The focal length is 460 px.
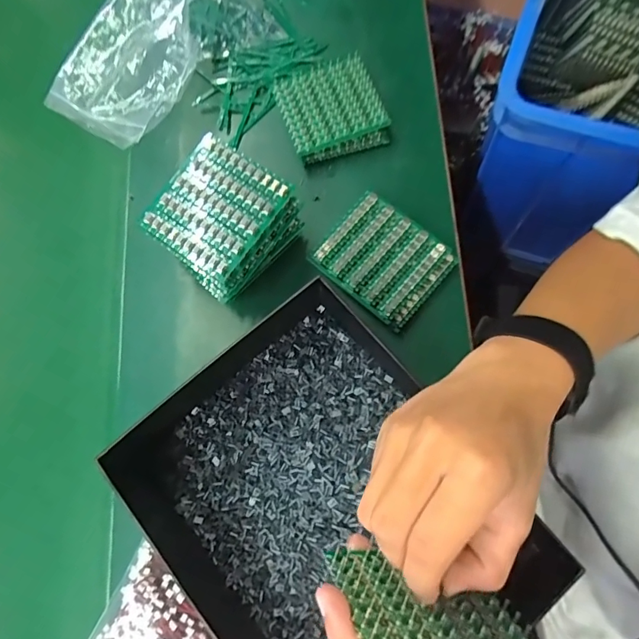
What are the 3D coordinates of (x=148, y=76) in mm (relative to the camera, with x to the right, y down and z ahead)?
(-155, -220, 416)

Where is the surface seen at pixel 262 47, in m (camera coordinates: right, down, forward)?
(-0.057, -0.273, 0.462)

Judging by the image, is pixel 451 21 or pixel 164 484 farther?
pixel 451 21

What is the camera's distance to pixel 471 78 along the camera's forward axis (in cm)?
85.1

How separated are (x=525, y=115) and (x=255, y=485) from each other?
0.447 m

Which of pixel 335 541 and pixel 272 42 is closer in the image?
pixel 335 541

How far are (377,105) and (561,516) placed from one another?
408 mm

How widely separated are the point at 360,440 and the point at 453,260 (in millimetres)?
173

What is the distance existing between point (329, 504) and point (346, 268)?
182mm

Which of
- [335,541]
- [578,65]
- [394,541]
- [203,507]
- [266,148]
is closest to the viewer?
[394,541]

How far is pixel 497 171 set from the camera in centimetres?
59.9

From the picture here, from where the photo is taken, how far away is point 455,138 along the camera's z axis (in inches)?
32.00

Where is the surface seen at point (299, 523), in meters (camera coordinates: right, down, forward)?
(-0.013, 0.134, 0.302)

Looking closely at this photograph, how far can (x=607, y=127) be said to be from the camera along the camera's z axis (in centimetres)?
46.2

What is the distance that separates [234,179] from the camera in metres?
0.340

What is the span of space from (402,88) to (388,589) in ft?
1.436

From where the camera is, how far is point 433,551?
0.190 metres

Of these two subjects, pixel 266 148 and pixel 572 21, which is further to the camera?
pixel 572 21

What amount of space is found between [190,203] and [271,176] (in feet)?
0.206

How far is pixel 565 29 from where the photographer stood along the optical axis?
0.684 m

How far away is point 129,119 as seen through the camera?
39.9 centimetres

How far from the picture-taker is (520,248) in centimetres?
76.3

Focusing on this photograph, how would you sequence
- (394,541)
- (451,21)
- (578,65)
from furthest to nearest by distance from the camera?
(451,21) → (578,65) → (394,541)
